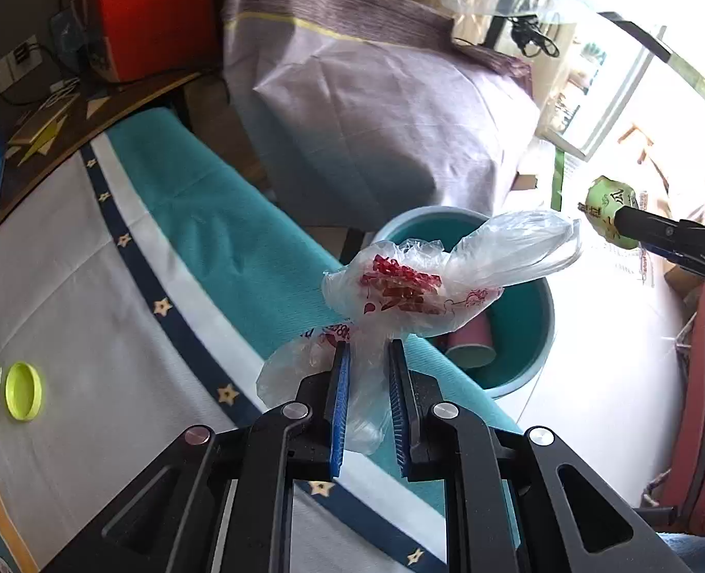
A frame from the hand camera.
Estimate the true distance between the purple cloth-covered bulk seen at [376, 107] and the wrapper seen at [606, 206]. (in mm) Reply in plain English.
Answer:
The straight-line distance between the purple cloth-covered bulk seen at [376, 107] and the wrapper seen at [606, 206] is 338mm.
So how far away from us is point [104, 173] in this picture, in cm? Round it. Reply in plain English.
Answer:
Point [104, 173] is at a depth of 28cm.
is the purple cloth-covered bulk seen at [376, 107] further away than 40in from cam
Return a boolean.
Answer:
False
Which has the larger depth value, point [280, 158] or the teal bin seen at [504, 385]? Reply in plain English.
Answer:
Between point [280, 158] and the teal bin seen at [504, 385], the more distant from the lens is point [280, 158].
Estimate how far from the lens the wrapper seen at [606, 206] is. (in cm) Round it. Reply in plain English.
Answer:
The wrapper seen at [606, 206] lies at roughly 14cm from the camera.
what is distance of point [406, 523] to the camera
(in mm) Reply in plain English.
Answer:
From the viewpoint of this photo, point [406, 523] is 168mm away.
